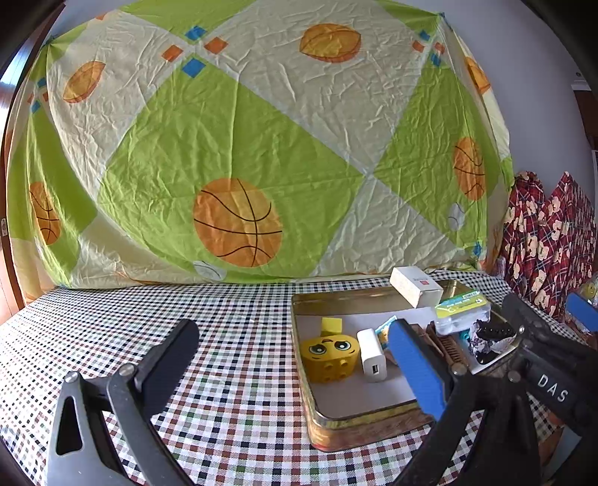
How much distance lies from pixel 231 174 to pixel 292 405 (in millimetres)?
344

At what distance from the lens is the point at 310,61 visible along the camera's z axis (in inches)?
12.48

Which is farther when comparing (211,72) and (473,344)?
(211,72)

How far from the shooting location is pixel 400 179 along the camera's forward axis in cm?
40.0

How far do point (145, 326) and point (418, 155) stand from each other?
1.951 feet

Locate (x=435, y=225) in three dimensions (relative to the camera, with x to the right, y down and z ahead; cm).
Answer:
(32.2, -6.8, 43.6)

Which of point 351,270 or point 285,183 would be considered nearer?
point 285,183

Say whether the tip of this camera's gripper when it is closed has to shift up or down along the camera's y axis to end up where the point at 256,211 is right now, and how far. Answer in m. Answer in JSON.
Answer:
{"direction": "up", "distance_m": 0.110}

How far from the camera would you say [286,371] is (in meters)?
0.230

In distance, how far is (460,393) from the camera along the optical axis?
5.1 cm

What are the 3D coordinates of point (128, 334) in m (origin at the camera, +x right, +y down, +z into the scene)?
(-0.246, 0.119, 0.264)

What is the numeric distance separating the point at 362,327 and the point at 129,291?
18.16 inches

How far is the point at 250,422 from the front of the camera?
16.1 cm

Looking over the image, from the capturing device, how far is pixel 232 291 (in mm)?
428

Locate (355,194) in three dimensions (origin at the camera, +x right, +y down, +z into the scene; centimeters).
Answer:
(11.7, -11.2, 39.8)

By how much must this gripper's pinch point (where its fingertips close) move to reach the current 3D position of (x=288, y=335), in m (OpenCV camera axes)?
(-0.005, 0.073, 0.166)

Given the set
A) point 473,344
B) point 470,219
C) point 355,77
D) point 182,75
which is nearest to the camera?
point 473,344

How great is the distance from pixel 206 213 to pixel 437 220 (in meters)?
0.476

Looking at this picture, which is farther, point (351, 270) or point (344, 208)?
point (351, 270)

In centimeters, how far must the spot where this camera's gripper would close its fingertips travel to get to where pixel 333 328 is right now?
14.0

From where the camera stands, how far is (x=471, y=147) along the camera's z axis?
1.283ft

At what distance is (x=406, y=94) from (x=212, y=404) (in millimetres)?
609

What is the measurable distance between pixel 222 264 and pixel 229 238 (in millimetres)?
56

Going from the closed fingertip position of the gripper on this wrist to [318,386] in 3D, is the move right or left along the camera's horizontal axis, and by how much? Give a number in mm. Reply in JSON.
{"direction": "right", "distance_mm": 26}

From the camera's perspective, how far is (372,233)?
0.423m

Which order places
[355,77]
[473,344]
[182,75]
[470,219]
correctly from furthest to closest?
[470,219]
[355,77]
[182,75]
[473,344]

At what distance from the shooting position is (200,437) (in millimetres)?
137
